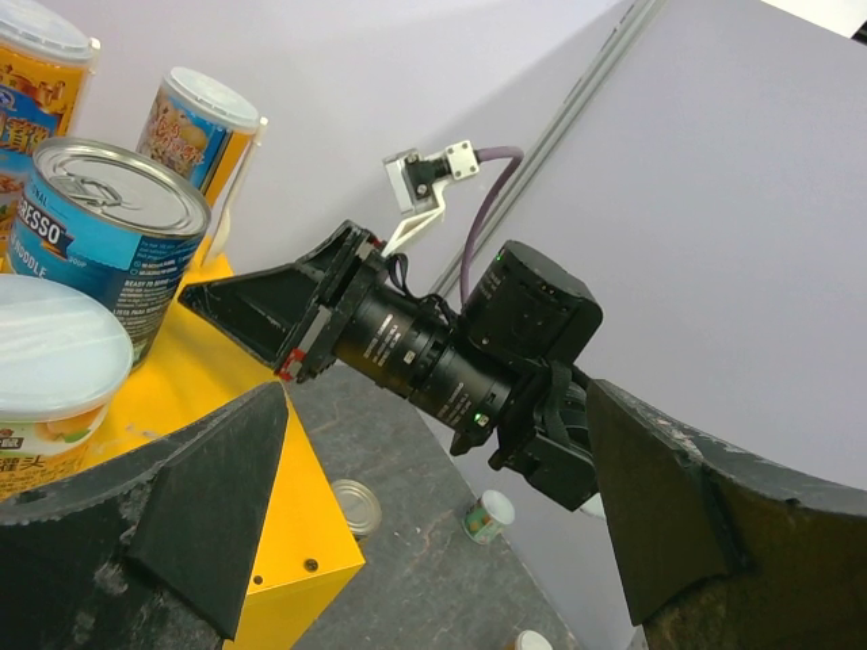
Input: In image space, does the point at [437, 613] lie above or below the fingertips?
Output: below
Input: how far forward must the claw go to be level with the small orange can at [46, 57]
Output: roughly 209 mm
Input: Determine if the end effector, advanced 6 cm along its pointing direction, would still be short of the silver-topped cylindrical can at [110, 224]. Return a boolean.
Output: true
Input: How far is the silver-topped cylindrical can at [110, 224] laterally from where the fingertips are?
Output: left by 153 mm
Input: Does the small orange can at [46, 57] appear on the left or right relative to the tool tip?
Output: left
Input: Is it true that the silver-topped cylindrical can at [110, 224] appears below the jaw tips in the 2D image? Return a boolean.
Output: false
